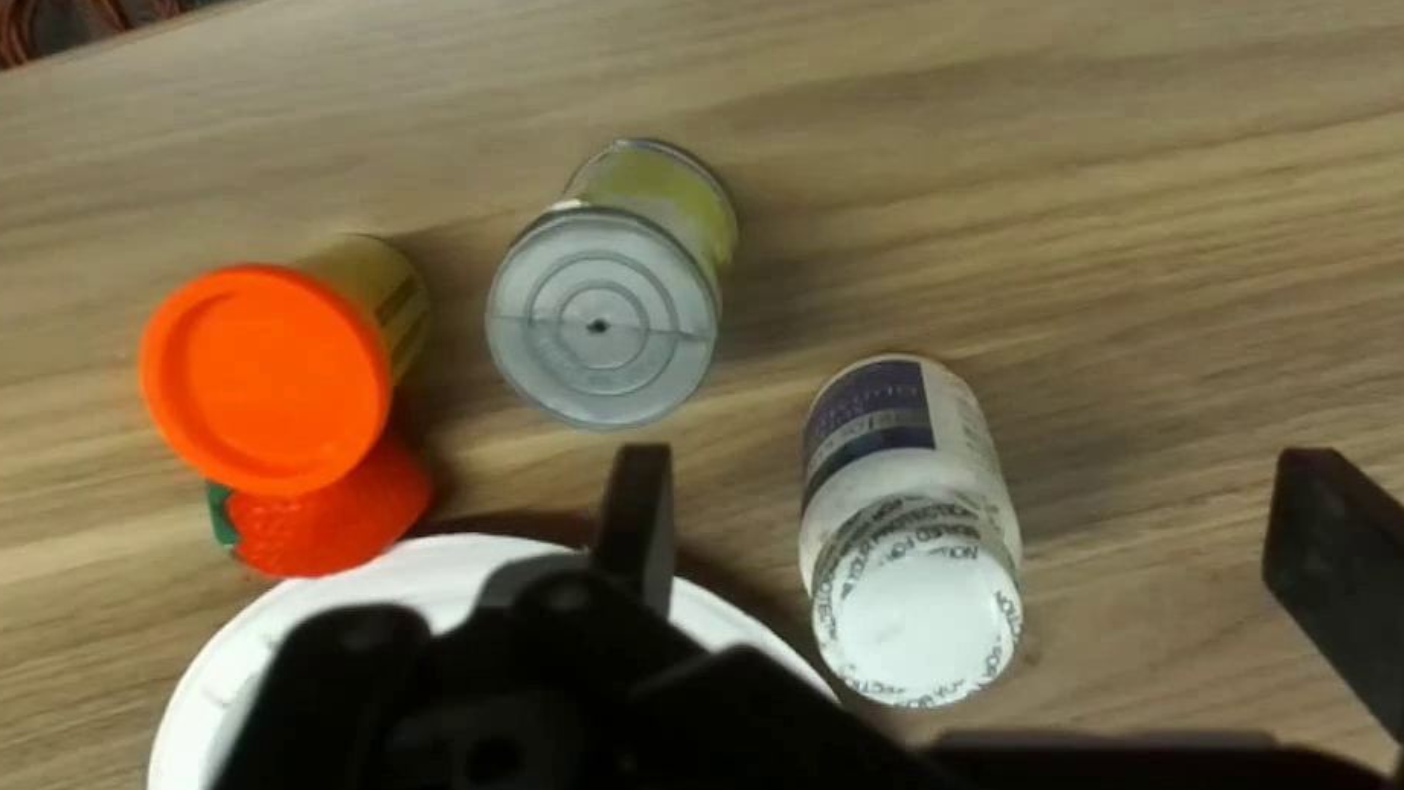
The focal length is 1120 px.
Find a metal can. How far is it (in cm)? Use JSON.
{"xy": [602, 319], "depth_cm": 21.5}
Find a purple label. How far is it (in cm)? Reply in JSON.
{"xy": [883, 432], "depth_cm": 24.0}
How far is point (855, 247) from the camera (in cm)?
27.4
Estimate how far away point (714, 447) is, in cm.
29.5
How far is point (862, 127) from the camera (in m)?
0.264
